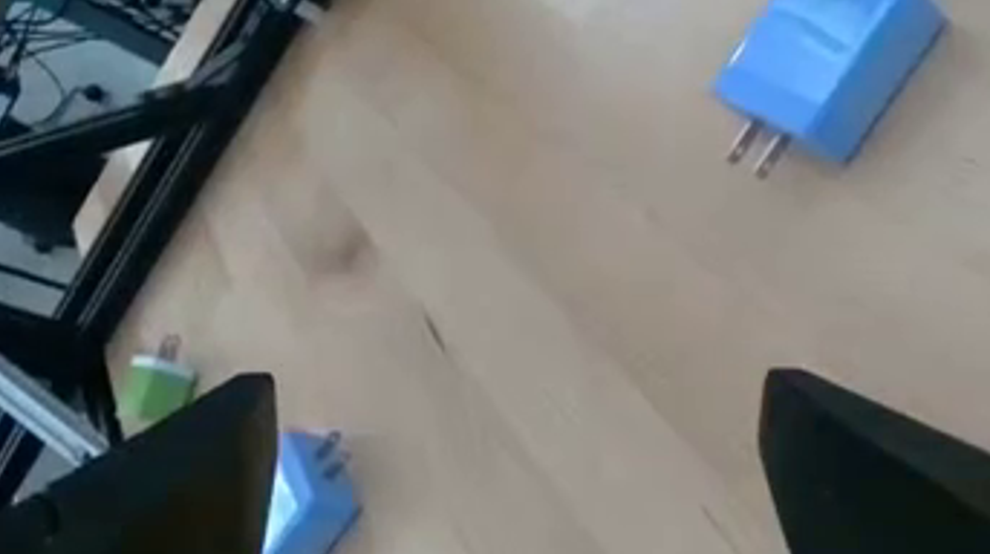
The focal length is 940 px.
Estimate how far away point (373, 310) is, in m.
0.459
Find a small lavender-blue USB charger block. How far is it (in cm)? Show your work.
Pixel: (852, 24)
Edge pixels: (755, 25), (882, 110)
Span in the image = sqrt((882 - 755)^2 + (110 - 25)^2) = 153 px
Real span: about 4.8 cm
Distance from the camera = focal length * real span / span in the image = 940 * 4.8 / 153 = 29.5 cm
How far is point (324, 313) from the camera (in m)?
0.488
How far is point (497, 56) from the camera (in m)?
0.451
